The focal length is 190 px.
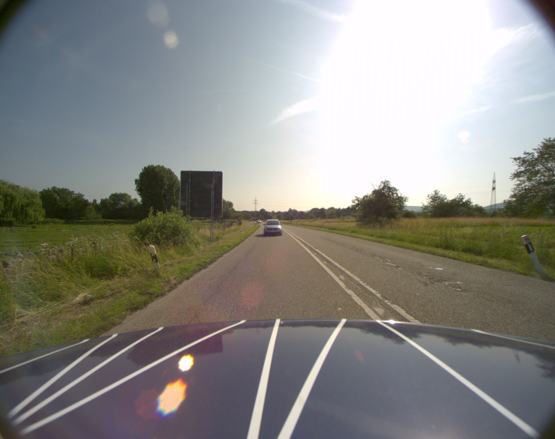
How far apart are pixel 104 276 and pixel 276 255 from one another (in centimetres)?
593

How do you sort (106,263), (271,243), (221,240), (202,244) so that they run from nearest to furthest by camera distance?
(106,263)
(202,244)
(271,243)
(221,240)

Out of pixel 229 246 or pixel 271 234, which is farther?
pixel 271 234

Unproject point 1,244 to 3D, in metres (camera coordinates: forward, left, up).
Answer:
(24.38, 34.64, -2.82)

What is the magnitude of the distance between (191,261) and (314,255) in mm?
5404

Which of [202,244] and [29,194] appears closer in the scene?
[202,244]

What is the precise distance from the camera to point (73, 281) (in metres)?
4.90

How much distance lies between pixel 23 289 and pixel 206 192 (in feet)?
35.1

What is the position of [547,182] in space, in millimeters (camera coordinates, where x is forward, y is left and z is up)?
(32545, -44876, 6571)

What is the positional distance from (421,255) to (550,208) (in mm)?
45179

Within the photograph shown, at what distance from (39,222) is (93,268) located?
97.0 m

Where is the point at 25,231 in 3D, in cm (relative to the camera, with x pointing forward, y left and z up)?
(4206, 5461, -220)

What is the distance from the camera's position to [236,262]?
8.06m

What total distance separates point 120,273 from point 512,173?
189 ft

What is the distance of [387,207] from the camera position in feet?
93.1

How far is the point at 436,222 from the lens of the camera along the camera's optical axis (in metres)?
23.0

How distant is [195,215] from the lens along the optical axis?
14.4 m

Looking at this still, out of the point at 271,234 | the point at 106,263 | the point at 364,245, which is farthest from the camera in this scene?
the point at 271,234

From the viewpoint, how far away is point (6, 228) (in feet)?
158

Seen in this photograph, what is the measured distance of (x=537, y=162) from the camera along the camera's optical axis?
33.1 m

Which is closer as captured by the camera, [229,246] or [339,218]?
[229,246]

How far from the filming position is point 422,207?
59.7 metres

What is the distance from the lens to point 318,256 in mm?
8381
